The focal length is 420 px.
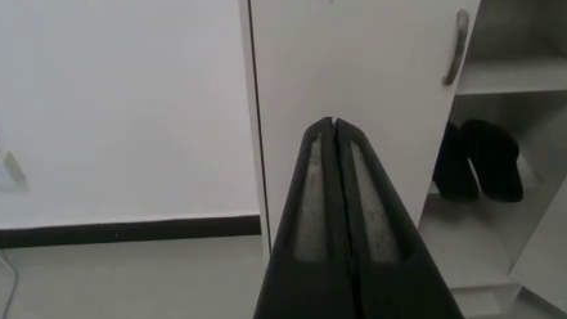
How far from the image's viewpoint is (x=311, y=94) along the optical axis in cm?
46.8

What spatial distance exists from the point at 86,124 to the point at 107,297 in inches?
15.53

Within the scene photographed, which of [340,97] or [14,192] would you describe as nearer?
[340,97]

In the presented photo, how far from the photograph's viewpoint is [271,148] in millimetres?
515

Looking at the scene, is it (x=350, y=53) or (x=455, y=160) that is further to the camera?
(x=455, y=160)

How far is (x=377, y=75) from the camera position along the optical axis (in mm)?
459

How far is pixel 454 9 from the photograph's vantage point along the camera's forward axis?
41.5 cm

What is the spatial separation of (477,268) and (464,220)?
0.113 m

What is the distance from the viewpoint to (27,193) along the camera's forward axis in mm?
935

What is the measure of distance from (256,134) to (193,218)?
1.872 ft

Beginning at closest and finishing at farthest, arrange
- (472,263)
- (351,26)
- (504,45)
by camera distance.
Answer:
(351,26) → (504,45) → (472,263)

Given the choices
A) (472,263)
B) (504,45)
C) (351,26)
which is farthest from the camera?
(472,263)

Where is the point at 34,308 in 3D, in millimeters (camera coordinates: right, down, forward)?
(-541, 322, 939)

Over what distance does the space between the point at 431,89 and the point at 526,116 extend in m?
0.363

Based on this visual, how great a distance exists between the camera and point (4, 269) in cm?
100.9

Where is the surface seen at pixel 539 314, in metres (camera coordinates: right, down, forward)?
(0.554, 0.336, 0.899)

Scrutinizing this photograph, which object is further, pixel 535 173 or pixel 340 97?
pixel 535 173

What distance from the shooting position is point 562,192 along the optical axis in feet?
2.039

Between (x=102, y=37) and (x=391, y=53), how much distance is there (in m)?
0.498

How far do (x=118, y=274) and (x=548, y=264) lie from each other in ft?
2.891

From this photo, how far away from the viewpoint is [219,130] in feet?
2.758

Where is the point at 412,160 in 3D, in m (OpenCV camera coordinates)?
(0.170, 0.001, 0.555)

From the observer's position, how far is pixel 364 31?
422 mm
